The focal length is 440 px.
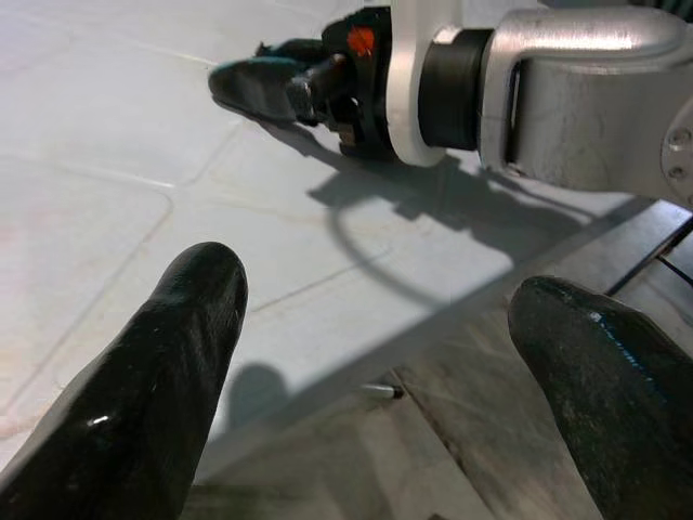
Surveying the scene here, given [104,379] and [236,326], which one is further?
[236,326]

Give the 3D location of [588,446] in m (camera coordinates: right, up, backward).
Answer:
(0.040, -0.032, -0.074)

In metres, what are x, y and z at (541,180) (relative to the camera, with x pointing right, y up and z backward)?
(0.069, 0.029, -0.159)

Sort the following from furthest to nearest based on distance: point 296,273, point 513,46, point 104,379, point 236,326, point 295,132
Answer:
1. point 295,132
2. point 296,273
3. point 513,46
4. point 236,326
5. point 104,379

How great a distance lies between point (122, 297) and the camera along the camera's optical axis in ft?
0.481

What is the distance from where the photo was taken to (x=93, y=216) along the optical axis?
165 millimetres

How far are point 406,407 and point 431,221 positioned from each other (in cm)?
76.8

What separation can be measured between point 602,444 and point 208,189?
16.5 cm

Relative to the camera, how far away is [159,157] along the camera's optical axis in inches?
7.57

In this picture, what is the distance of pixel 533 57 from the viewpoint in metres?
0.139

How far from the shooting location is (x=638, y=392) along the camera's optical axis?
6.4 centimetres

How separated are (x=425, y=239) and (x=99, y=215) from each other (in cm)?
13.1

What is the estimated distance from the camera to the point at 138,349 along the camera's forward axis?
62 mm

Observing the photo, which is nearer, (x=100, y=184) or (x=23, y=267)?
(x=23, y=267)

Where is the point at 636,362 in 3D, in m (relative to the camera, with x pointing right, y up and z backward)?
(0.043, -0.015, -0.065)

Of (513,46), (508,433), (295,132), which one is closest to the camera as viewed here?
(513,46)

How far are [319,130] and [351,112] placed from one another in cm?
4.2

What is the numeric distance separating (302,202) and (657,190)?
0.132 meters

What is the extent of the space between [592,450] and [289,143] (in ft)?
0.596

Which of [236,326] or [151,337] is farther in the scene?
[236,326]

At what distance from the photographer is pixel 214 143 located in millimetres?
205

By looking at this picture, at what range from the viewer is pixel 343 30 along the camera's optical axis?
0.557ft

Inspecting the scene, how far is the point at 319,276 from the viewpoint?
0.552ft
